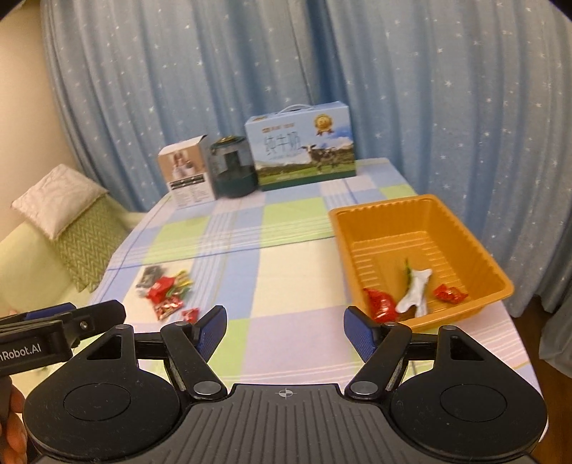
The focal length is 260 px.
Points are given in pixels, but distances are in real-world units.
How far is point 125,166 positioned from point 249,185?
0.974 metres

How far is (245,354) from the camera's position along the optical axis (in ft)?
1.154

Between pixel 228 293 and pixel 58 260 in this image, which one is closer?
pixel 228 293

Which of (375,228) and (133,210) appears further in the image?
(133,210)

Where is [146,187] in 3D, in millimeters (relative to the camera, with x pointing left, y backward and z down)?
(770, -1342, -332)

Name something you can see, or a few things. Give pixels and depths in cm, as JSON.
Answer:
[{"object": "checked tabletop", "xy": [286, 250], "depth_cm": 52.6}, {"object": "orange tray", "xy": [500, 285], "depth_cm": 26.9}, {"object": "white packet", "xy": [414, 289], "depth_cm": 34.6}]

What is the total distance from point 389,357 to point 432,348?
0.022m

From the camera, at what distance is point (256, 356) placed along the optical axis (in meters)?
0.347

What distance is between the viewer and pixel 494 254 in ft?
3.150

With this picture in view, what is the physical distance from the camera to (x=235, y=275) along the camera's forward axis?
1.620 feet

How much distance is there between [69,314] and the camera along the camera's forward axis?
0.388 ft

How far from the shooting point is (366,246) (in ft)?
1.583

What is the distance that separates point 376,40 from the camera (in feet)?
2.033

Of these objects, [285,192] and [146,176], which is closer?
[285,192]

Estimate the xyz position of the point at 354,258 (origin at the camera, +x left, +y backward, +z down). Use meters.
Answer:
(-0.123, -0.463, 0.020)

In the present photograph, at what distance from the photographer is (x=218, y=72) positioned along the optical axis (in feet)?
2.731

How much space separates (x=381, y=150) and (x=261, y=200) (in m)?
0.468

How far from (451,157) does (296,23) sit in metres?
0.671
